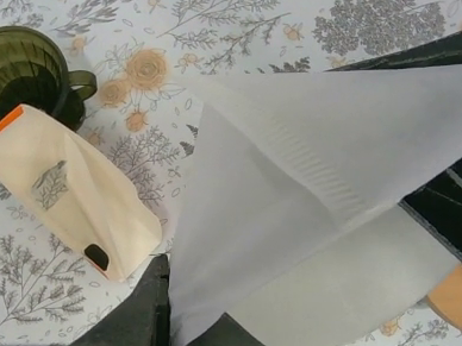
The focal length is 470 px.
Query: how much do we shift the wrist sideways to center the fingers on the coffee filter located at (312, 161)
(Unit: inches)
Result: right 1.4 inches
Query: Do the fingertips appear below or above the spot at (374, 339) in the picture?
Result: above
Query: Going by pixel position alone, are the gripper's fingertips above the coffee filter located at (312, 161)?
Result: no
